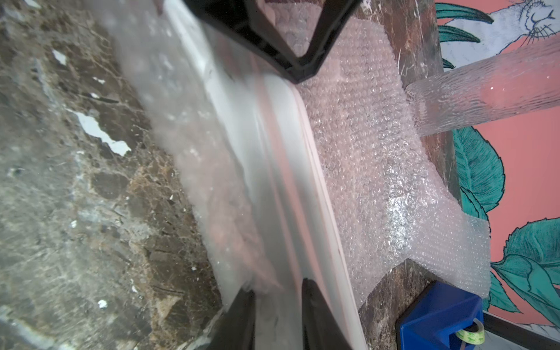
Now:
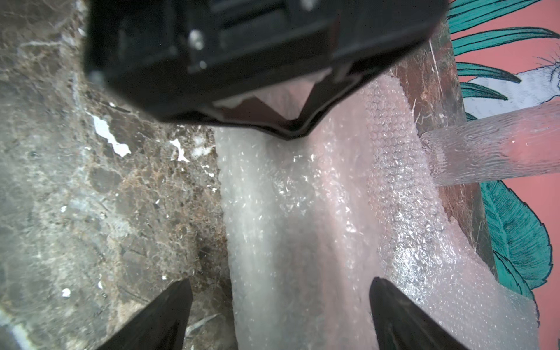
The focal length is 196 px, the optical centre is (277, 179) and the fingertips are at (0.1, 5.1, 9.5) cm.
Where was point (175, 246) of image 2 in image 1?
[198, 237]
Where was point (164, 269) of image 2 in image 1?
[192, 260]
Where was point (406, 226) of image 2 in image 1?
[396, 178]
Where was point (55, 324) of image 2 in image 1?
[101, 334]
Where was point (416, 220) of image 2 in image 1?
[405, 170]
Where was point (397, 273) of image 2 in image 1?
[390, 220]
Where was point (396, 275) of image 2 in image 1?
[390, 222]
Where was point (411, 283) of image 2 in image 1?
[402, 226]
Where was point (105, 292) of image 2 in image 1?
[140, 294]
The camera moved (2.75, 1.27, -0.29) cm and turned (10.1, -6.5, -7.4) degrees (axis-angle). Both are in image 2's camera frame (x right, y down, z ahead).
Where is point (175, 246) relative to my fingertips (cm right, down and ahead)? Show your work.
In image 1: (198, 237)
Lens distortion: small
Corrected for the turn = (198, 237) rotated by (-10.1, 6.5, 7.4) degrees = (210, 264)
Disparity in x = 210 - 175 = 35 px
Pixels from centre = 210 - 277 = -67 px
Depth = (focal length · move right - pixels from centre · move ahead) / disparity = (196 · 2.75 - (-67) · (-0.29)) / 35 = (539 - 19.43) / 35 = 519.57 / 35 = 14.8 cm
Right of the camera ≈ -7.6 cm
Down from the camera ≈ 4.7 cm
Offset = (right, down, depth) - fingertips = (-7.6, 4.7, 14.8) - (0.1, 5.1, 9.5) = (-7.7, -0.4, 5.3) cm
Between the fingers? no
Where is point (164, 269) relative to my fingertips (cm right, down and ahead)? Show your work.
In image 1: (192, 260)
Lens distortion: small
Corrected for the turn = (192, 260) rotated by (-10.1, 6.5, 7.4) degrees = (199, 288)
Disparity in x = 199 - 164 = 35 px
Pixels from centre = 199 - 277 = -78 px
Depth = (focal length · move right - pixels from centre · move ahead) / disparity = (196 · 2.75 - (-78) · (-0.29)) / 35 = (539 - 22.62) / 35 = 516.38 / 35 = 14.8 cm
Right of the camera ≈ -8.5 cm
Down from the camera ≈ 6.3 cm
Offset = (right, down, depth) - fingertips = (-8.5, 6.3, 14.8) - (0.1, 5.1, 9.5) = (-8.6, 1.2, 5.3) cm
Between the fingers? no
